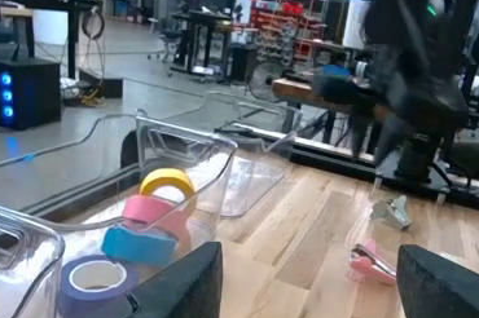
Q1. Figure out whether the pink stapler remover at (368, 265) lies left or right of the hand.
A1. Right.

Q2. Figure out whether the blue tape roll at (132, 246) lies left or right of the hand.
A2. Left.

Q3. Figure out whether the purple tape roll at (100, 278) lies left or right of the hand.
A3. Left.

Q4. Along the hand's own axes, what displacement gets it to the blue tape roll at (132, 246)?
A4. 5.3 inches to the left / 4.3 inches down / 9.0 inches forward.

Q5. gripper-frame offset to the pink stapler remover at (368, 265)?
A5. 3.6 inches to the right / 6.8 inches down / 12.3 inches forward.

